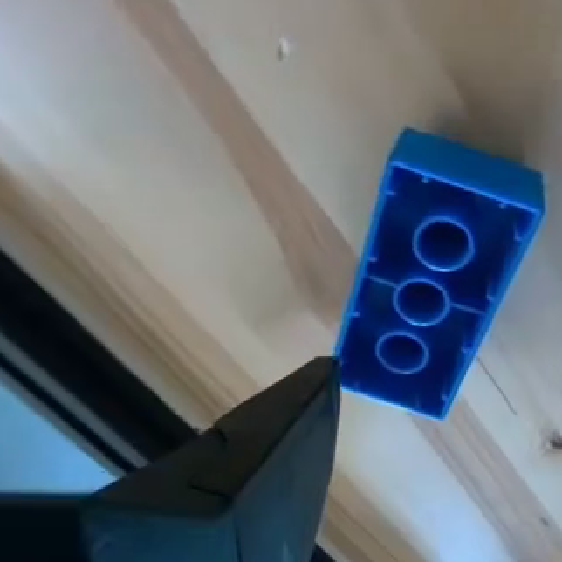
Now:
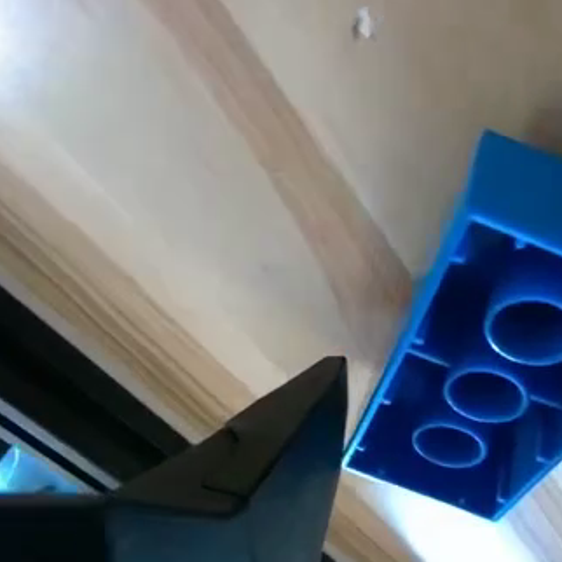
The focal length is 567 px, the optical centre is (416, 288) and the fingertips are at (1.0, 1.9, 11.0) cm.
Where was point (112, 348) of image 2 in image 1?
[120, 328]
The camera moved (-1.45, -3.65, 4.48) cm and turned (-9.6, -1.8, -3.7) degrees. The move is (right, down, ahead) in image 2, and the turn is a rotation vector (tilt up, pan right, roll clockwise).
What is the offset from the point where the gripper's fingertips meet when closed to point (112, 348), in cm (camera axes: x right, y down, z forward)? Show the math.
In image 1: (120, 328)
Lens distortion: small
Corrected for the turn = (120, 328) rotated by (9.6, 1.8, 3.7) degrees = (142, 214)
Disparity in y = 214 - 348 = -134 px
Pixels from centre = 214 - 288 = -74 px
Depth = (focal length * move down - pixels from centre * move ahead) / disparity = (567 * (-3.65) - (-74) * 4.48) / (-134) = (-2069.55 - (-331.52)) / (-134) = -1738.03 / (-134) = 13.0 cm
Right of the camera = (x - centre x) * depth / focal length = (112 - 416) * 13.0 / 567 = -7.0 cm
Down from the camera = (y - centre y) * depth / focal length = (348 - 288) * 13.0 / 567 = 1.4 cm
From the fingertips = (right, down, depth) - fingertips = (-7.0, 1.4, 13.0) - (1.0, 1.9, 11.0) = (-8.0, -0.5, 2.0) cm
Between the fingers? no
